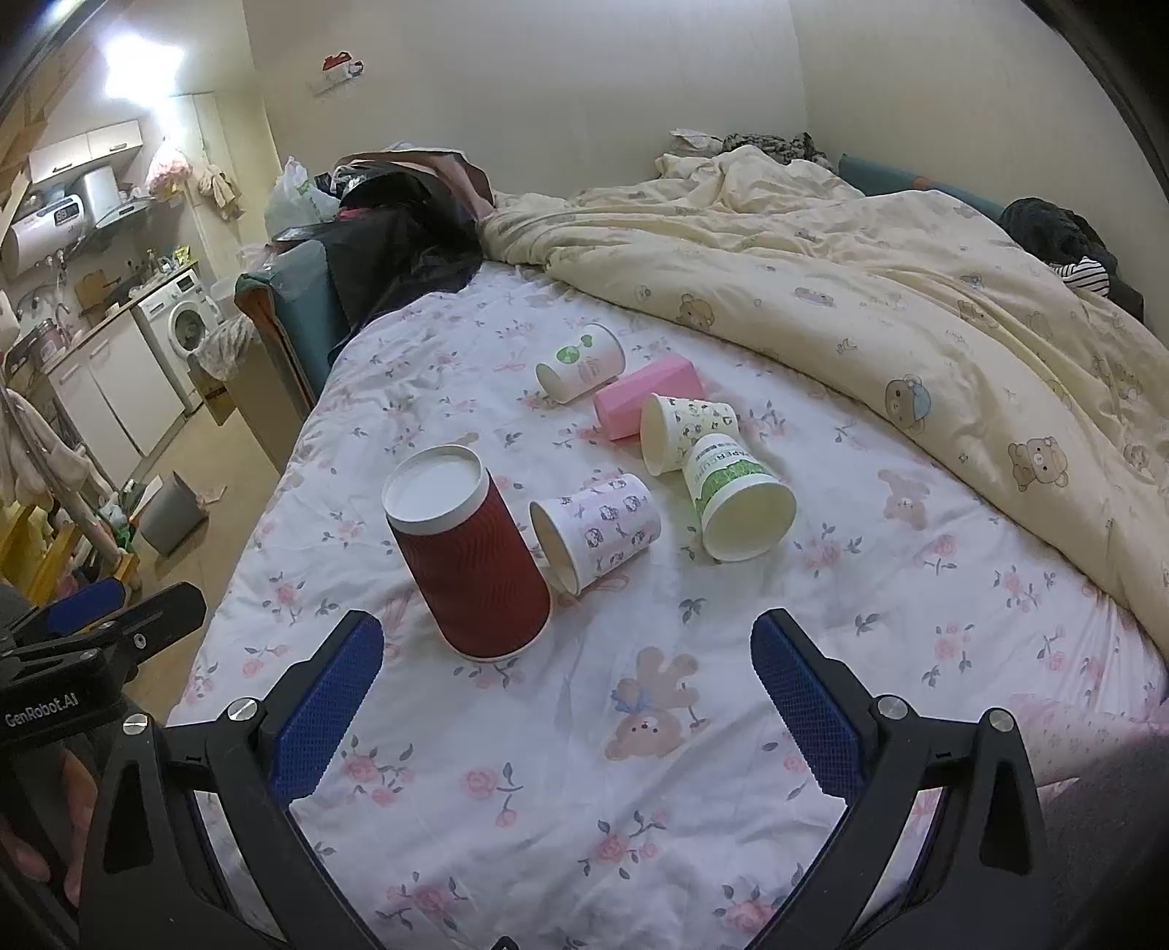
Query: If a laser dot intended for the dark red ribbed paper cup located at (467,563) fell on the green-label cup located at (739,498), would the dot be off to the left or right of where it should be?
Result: right
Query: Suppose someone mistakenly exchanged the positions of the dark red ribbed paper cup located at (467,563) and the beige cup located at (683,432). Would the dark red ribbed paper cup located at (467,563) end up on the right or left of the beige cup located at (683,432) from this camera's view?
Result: right
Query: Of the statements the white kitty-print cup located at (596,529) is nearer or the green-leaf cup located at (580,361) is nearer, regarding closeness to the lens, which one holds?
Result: the white kitty-print cup is nearer
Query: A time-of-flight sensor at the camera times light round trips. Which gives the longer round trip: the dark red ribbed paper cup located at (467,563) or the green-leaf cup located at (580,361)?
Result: the green-leaf cup
